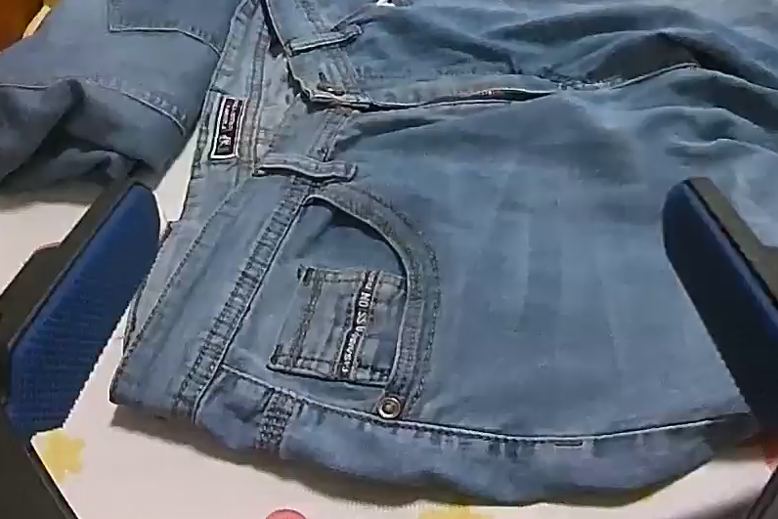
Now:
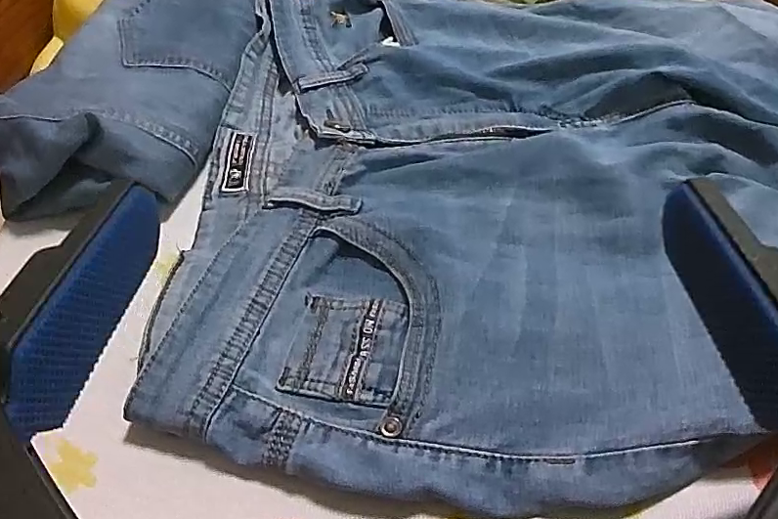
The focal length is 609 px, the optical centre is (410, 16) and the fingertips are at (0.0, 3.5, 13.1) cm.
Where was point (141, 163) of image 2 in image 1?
[127, 131]
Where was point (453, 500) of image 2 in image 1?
[456, 485]
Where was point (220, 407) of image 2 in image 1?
[209, 388]
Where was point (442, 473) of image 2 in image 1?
[444, 456]
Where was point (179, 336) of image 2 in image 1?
[166, 313]
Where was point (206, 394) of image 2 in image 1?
[195, 375]
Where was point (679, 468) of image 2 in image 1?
[692, 450]
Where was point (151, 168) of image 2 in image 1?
[138, 136]
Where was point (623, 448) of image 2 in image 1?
[632, 428]
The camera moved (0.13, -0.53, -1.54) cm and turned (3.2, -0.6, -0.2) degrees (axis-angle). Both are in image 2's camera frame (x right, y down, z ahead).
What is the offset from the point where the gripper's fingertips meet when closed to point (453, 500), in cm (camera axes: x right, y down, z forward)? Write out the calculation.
Same point in image 1: (456, 485)
Lens distortion: too large to triangulate
Estimated depth ≈ 17.7 cm
Right of the camera ≈ 1.7 cm
Down from the camera ≈ 18.5 cm
Offset = (right, down, depth) - fingertips = (1.7, 18.5, 17.7) - (0.0, 3.5, 13.1) = (1.7, 15.0, 4.6) cm
Would the fingertips close on that exact spot? no
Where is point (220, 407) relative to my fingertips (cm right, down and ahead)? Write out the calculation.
Same point in image 1: (209, 388)
Lens distortion: too large to triangulate
Estimated depth ≈ 20.5 cm
Right of the camera ≈ -7.9 cm
Down from the camera ≈ 16.2 cm
Offset = (right, down, depth) - fingertips = (-7.9, 16.2, 20.5) - (0.0, 3.5, 13.1) = (-7.9, 12.7, 7.4) cm
Would the fingertips close on that exact spot? no
